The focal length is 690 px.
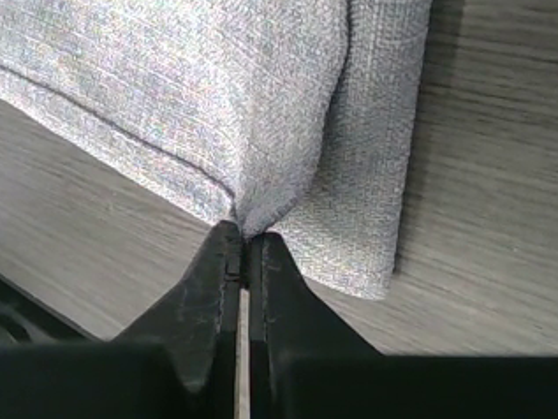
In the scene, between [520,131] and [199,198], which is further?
[199,198]

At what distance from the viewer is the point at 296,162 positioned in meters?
0.144

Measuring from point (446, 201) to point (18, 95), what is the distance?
133 mm

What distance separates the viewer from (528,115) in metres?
0.117

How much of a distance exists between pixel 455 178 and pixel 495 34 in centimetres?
3.4

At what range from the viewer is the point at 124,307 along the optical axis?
12.18 inches

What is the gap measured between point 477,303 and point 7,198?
242 millimetres

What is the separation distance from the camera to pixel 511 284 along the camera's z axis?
0.474ft

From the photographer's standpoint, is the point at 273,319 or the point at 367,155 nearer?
the point at 273,319

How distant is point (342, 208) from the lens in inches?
6.10

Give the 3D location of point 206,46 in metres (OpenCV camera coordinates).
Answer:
(-0.016, -0.036, 0.150)

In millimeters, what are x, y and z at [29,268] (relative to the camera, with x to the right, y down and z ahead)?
(-135, 32, 372)

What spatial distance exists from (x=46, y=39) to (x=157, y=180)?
5.1 cm

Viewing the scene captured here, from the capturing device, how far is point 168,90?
0.168 m

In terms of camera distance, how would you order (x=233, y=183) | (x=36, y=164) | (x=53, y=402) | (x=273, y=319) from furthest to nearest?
(x=36, y=164) → (x=233, y=183) → (x=273, y=319) → (x=53, y=402)

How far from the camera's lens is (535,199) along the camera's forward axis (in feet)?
0.415

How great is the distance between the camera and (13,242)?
36.0cm

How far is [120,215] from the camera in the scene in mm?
251

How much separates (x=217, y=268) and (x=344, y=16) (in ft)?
0.161

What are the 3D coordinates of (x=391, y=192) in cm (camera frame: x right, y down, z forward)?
(2.3, -0.4, 14.5)

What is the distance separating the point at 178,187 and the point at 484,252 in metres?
0.081

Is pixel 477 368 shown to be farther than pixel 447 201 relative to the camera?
No

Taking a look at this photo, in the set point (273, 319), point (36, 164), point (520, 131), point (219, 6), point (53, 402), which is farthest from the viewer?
point (36, 164)
